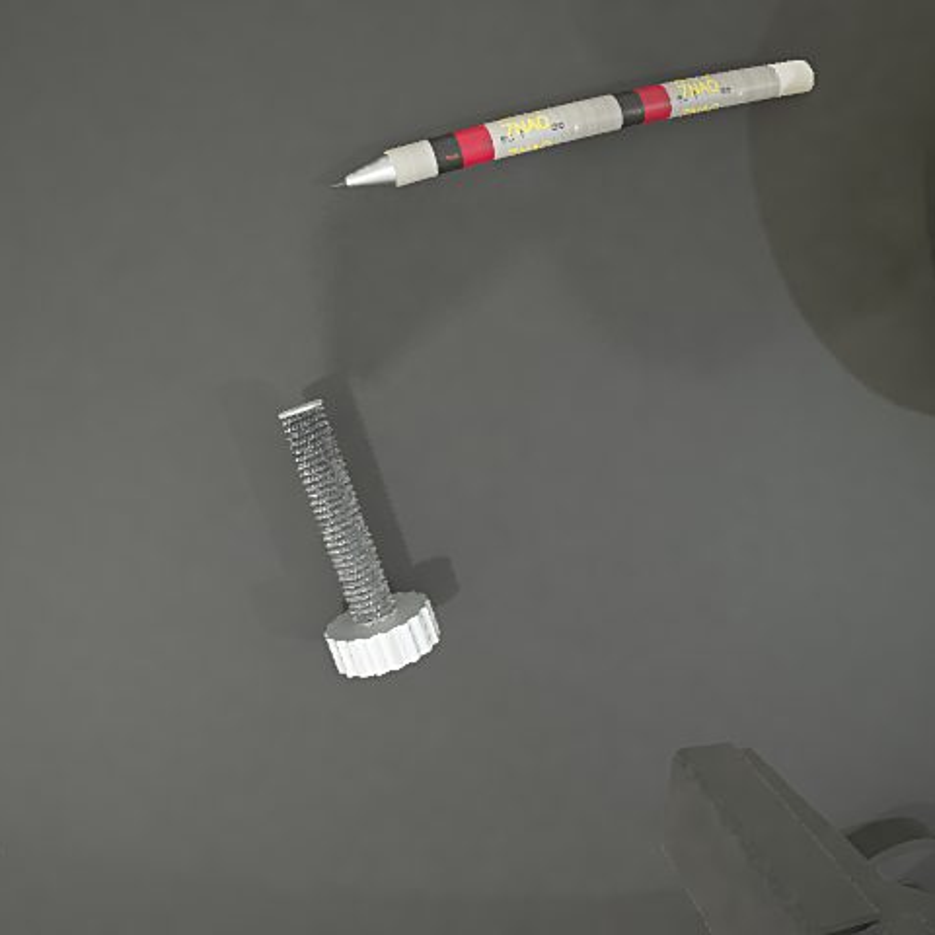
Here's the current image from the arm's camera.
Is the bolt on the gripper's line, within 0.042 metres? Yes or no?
Yes.
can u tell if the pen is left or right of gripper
right
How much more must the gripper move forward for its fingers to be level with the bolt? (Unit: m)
0.115
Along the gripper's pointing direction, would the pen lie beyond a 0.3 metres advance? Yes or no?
No.
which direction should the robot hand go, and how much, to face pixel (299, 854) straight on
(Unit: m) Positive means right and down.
[-0.013, 0.105]
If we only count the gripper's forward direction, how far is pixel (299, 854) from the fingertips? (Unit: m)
0.132
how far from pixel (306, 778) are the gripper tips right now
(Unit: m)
0.153
